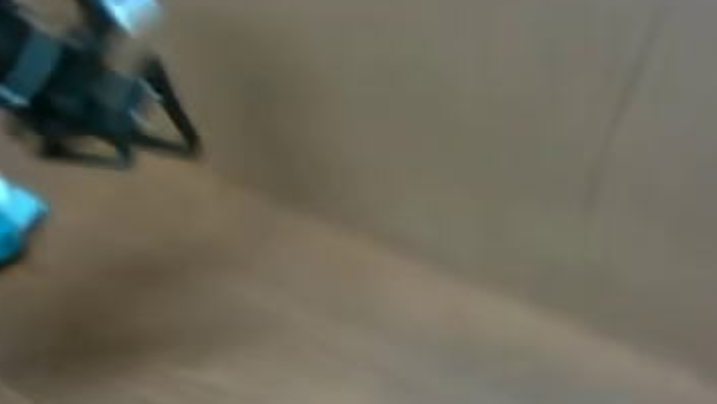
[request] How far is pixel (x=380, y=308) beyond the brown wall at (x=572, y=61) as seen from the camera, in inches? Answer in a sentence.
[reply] The front-to-back separation from the brown wall at (x=572, y=61) back to pixel (x=380, y=308) is 7 in.
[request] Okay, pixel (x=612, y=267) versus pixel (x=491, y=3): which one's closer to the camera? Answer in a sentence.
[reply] Pixel (x=612, y=267) and pixel (x=491, y=3) differ in depth, and the closer of them is pixel (x=491, y=3).
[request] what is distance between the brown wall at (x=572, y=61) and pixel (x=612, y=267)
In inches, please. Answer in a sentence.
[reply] The brown wall at (x=572, y=61) and pixel (x=612, y=267) are 9 in apart.
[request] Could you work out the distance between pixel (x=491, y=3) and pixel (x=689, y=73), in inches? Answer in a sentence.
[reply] Measured point to point, pixel (x=491, y=3) and pixel (x=689, y=73) are 7 in apart.
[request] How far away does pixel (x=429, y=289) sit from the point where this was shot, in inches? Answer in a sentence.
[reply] The depth at pixel (x=429, y=289) is 30 in.
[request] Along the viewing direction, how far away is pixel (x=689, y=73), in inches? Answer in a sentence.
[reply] The depth of pixel (x=689, y=73) is 21 in.
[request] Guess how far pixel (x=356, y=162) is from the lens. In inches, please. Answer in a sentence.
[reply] The distance between the lens and pixel (x=356, y=162) is 30 in.
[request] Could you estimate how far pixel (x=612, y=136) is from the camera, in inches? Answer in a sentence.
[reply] Looking through the camera, pixel (x=612, y=136) is about 24 in away.
